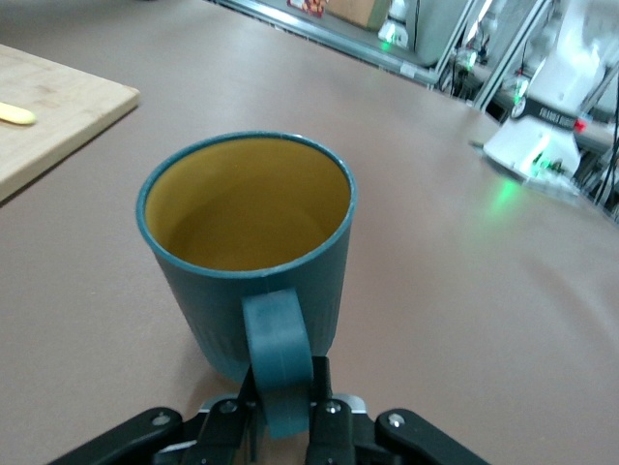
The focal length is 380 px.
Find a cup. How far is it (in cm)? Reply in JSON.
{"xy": [246, 212], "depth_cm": 17.7}
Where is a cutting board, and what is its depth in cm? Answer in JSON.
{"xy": [75, 104], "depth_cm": 37.2}
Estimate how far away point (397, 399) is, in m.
0.241
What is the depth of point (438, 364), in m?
0.278
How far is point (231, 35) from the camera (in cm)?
98.3
